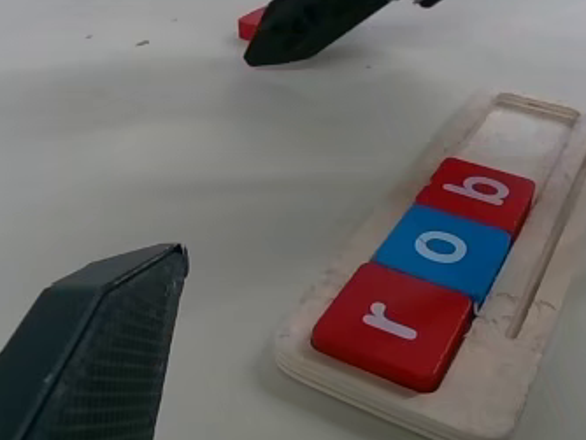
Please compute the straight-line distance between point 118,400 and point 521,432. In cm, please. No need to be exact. 12 cm.
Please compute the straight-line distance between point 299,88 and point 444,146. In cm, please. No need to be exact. 8 cm.
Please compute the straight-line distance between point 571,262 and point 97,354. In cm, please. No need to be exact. 17 cm.
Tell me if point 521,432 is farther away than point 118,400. Yes.
